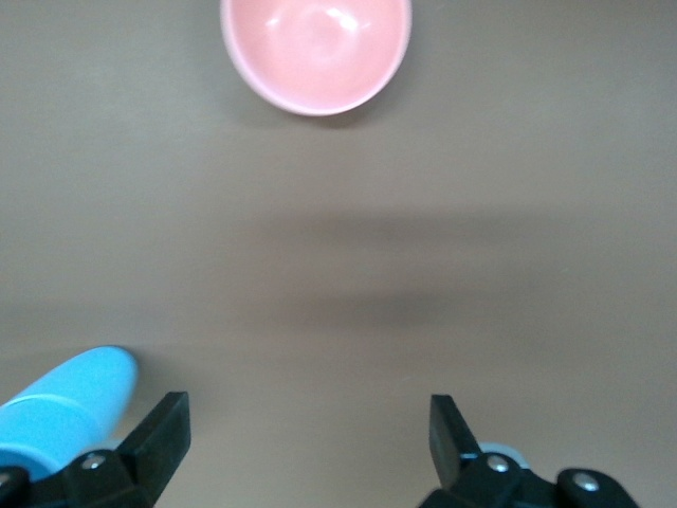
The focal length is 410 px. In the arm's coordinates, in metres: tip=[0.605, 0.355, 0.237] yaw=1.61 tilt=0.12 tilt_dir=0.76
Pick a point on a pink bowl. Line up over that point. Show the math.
Pink bowl: pixel (315, 57)
Going straight down, the gripper lands at: (307, 266)
Error right in the picture: about 0.011 m
Error up in the picture: about 0.186 m
Picture right, in the arm's axes = (cos(yaw), sin(yaw)) = (cos(1.61), sin(1.61)) = (-0.039, 0.999)
Picture up, in the arm's axes = (-sin(yaw), cos(yaw)) = (-0.999, -0.039)
Move = error right * picture right + error up * picture up = 0.011 * (-0.039, 0.999) + 0.186 * (-0.999, -0.039) = (-0.186, 0.004) m
New position = tip + move = (0.605, 0.355) + (-0.186, 0.004) = (0.419, 0.359) m
Length of the move = sqrt((-0.186)^2 + 0.004^2) = 0.186 m
Lined up already (within 0.02 m)? 0.186 >= 0.02, so no
